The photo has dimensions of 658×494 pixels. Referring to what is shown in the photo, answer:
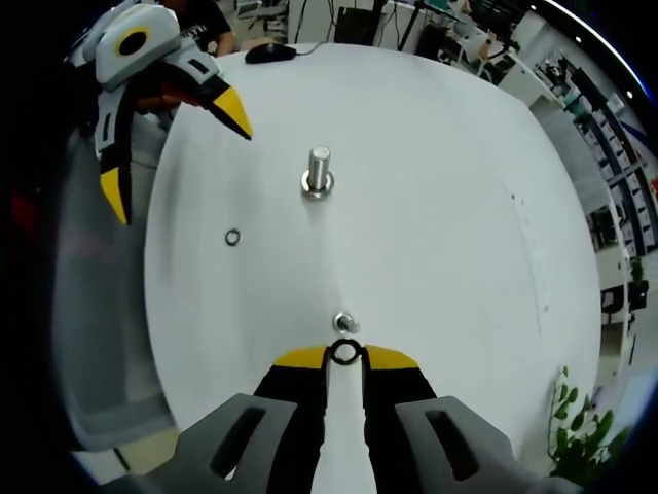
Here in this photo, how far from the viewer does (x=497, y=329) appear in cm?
22.9

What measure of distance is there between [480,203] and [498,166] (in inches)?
5.21

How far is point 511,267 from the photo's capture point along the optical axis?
257 millimetres

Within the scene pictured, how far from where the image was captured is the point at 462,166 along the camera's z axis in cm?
28.9

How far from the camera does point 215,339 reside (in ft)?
0.615

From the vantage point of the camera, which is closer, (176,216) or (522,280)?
(176,216)

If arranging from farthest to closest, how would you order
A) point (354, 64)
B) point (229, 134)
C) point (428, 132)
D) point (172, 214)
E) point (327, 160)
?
1. point (354, 64)
2. point (428, 132)
3. point (229, 134)
4. point (172, 214)
5. point (327, 160)

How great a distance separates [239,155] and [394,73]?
375mm

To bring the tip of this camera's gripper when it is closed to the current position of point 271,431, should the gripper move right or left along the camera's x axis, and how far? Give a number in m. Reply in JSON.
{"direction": "left", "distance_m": 0.022}

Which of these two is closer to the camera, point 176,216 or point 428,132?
point 176,216

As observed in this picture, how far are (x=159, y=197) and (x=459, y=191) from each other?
41.9 cm

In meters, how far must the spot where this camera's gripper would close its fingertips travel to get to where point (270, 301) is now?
0.107

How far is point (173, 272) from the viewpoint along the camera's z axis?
0.197 meters

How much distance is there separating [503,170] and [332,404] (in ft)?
1.550

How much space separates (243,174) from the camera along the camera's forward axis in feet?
0.776

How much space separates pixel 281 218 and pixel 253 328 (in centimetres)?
11.9

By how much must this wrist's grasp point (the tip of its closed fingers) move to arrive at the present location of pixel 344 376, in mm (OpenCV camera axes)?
(4, 63, 70)

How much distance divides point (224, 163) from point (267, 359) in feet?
0.781

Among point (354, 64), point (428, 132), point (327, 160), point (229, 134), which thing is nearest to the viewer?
point (327, 160)

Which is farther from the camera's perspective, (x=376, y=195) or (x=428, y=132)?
(x=428, y=132)

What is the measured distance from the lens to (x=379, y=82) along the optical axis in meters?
0.322

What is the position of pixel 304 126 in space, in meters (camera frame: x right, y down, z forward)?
(-0.045, -0.176, 0.267)

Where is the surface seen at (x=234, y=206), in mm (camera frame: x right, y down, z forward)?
(-115, -52, 225)

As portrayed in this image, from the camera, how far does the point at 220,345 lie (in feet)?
0.613

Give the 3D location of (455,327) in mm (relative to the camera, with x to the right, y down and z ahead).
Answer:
(142, 90, 223)

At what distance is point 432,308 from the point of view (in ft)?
0.739

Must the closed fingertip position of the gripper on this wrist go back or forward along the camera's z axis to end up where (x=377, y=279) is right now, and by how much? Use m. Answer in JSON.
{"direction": "forward", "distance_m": 0.100}
